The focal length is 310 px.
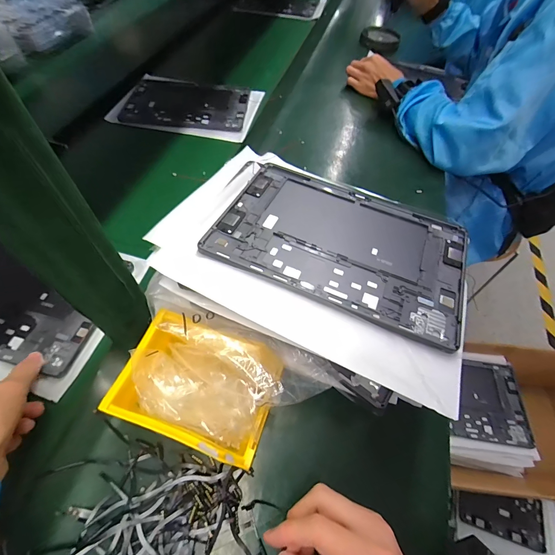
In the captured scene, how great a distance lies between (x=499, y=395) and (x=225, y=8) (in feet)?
4.297

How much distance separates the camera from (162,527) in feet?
0.914

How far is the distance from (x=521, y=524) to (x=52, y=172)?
1054 millimetres

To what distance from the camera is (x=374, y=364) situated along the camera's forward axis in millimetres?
255

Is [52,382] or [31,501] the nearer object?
[31,501]

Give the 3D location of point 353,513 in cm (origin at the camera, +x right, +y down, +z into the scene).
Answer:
(5.9, 18.2, 24.0)

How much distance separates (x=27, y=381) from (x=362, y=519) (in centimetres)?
33.5

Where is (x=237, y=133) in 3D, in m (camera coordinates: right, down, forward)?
(-0.080, -0.287, 0.621)

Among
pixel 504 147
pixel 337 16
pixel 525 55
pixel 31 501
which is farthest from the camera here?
pixel 337 16

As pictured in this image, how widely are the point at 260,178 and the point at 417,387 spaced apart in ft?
0.927

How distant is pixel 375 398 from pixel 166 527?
223 mm

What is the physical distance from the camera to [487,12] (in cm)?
72.0

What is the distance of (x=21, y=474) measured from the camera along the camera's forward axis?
300mm

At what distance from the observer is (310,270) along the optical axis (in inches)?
12.15

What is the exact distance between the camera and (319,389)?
291 millimetres

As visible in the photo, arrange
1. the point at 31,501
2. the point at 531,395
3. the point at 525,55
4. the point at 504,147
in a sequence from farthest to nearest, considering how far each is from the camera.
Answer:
1. the point at 531,395
2. the point at 504,147
3. the point at 525,55
4. the point at 31,501

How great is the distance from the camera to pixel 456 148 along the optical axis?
544 millimetres

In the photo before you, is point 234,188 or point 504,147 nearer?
point 234,188

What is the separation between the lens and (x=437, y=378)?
252 millimetres

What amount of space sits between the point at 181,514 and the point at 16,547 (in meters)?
0.137

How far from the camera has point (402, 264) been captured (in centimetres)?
32.4

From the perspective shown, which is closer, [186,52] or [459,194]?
[459,194]

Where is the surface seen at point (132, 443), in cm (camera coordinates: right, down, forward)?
(-14.9, 17.1, 31.9)
